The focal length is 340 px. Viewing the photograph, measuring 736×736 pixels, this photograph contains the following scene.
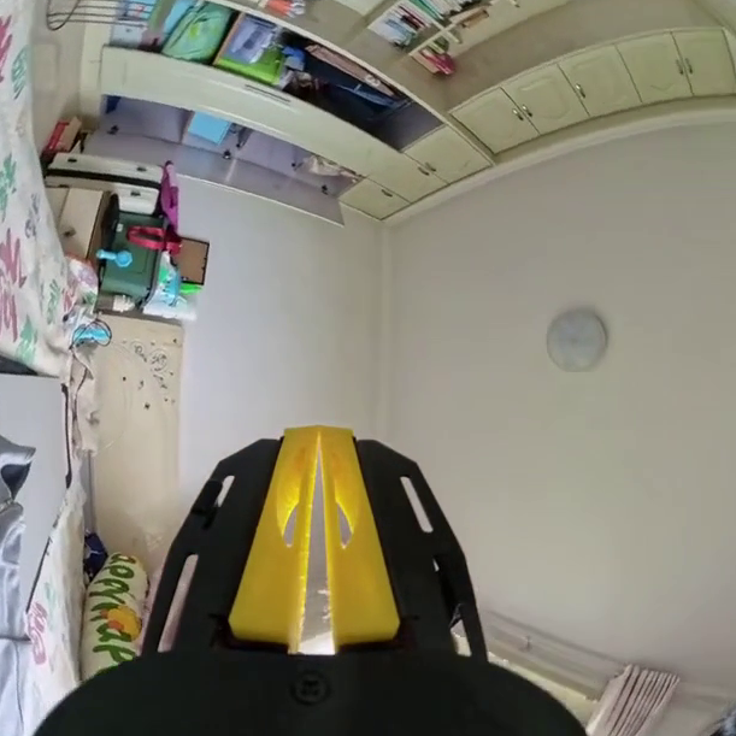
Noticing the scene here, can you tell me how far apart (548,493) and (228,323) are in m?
2.71

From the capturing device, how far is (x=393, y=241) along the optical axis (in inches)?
149.59

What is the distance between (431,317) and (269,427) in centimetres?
181.1

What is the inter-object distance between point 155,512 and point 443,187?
379.2 cm

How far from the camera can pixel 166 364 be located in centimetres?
212.8

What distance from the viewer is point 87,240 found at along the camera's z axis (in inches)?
53.51

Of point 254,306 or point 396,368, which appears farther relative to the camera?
point 396,368

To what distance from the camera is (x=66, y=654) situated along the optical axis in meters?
0.53

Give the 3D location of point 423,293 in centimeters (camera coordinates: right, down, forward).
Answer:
(55.7, -74.8, 337.7)

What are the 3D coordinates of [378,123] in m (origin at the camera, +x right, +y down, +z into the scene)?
(0.165, -2.221, 2.690)

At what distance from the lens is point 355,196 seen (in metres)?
3.42

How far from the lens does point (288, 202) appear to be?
118.02 inches

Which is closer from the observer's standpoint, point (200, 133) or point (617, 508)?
point (617, 508)

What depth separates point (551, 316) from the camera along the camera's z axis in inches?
92.21

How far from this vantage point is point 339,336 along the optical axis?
323.7 centimetres

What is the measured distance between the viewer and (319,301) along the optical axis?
10.234ft

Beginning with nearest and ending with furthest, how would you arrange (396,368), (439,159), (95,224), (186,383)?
(95,224)
(186,383)
(439,159)
(396,368)

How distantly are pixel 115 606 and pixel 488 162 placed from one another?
4063 mm

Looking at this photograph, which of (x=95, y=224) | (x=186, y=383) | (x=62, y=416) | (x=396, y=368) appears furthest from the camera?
(x=396, y=368)

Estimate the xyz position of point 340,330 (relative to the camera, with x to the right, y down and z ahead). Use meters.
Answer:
(-0.260, -0.360, 3.256)

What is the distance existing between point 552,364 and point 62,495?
293.5 cm

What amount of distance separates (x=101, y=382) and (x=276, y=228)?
1964mm
